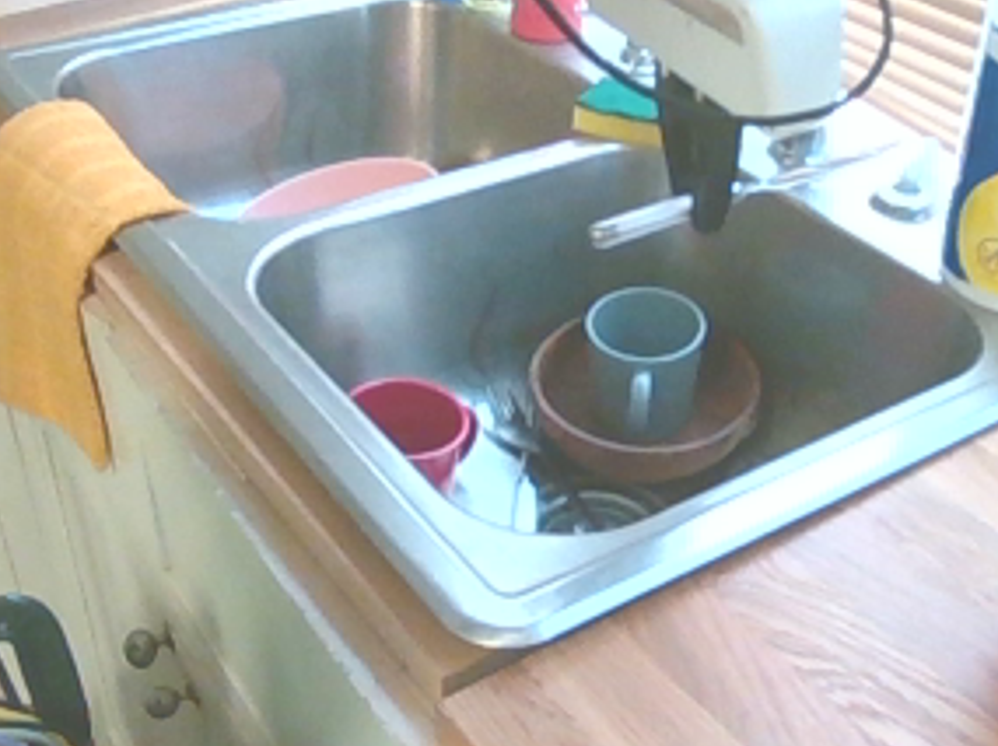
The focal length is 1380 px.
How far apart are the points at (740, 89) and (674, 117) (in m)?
0.09
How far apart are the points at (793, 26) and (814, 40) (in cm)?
1.4
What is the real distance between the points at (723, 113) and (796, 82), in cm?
8.9
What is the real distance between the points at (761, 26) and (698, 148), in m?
0.13
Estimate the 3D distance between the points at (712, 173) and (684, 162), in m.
0.02
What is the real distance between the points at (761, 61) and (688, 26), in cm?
7.3
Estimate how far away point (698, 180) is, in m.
0.75
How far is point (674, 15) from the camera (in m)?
0.69
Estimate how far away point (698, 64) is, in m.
0.69
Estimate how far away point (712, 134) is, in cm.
72.2
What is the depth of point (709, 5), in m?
0.66
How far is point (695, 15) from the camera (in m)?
0.67
